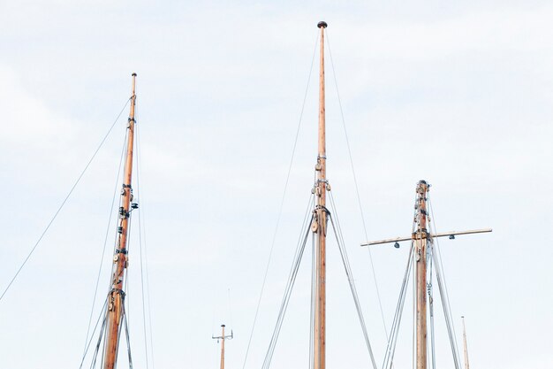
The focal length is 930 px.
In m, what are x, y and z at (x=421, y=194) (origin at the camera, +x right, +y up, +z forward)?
(7.69, -0.51, 48.97)

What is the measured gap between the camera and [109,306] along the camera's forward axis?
140ft

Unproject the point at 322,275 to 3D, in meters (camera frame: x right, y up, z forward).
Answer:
(1.90, -3.72, 37.88)

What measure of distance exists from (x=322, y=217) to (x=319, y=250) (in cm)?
160

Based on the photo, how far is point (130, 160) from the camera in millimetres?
45500

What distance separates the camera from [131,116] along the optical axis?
4662cm

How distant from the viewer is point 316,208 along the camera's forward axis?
130 feet

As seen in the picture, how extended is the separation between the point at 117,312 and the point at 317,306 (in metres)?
10.4

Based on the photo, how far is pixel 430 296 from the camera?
47.3 meters

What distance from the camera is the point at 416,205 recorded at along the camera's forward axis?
48875 millimetres

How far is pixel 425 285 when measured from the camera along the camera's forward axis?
47.5 meters

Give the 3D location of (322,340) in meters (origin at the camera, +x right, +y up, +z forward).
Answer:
(1.84, -6.16, 36.66)

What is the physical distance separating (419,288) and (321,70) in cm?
1255

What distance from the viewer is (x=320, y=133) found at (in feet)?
135

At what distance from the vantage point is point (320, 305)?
122ft

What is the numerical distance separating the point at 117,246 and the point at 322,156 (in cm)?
1064
